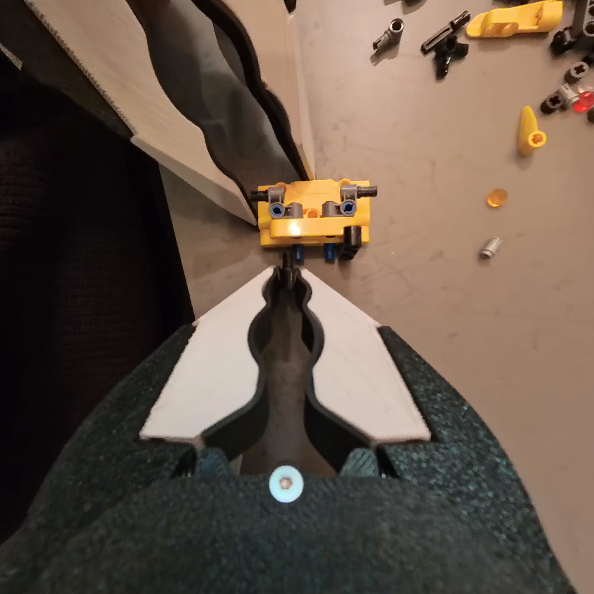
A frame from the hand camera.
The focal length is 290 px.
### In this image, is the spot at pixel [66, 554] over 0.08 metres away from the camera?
no

